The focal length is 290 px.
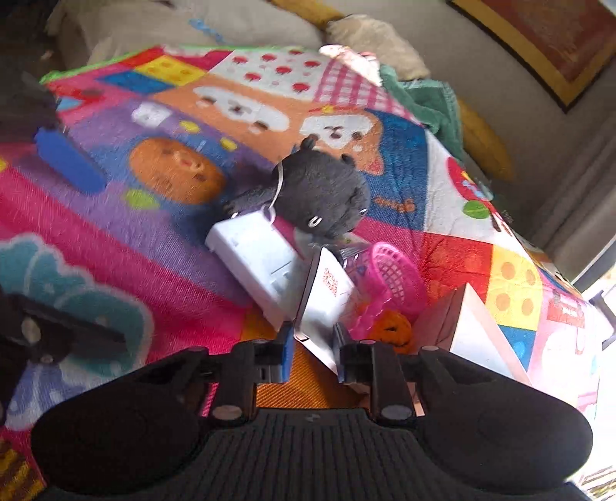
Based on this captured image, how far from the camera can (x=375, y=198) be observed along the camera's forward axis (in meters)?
0.370

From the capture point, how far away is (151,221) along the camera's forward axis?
0.161 m

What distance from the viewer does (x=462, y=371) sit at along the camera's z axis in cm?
7.0

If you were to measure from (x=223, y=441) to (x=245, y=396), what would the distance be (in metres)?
0.017

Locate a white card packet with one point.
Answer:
(325, 296)

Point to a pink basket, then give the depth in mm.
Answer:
(397, 277), 282 mm

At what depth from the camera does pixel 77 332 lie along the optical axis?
0.067 meters

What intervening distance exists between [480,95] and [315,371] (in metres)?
1.131

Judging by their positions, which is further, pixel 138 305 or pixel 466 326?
pixel 466 326

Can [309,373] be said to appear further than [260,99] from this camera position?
No

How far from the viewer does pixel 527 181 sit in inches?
30.52

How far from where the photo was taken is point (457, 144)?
75.5 cm

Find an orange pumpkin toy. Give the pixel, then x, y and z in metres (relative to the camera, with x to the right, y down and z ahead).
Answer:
(393, 329), at (0.060, 0.051, 0.202)

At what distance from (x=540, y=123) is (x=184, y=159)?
1.201m

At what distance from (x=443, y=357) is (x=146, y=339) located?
0.129 meters

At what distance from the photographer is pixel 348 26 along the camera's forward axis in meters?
0.757

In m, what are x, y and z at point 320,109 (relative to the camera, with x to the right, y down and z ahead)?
(0.013, -0.244, 0.420)

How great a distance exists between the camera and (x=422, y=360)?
83 millimetres

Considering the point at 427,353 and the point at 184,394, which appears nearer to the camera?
the point at 184,394

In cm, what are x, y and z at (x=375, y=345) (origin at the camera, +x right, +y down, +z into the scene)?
(2.2, 3.0, 9.5)
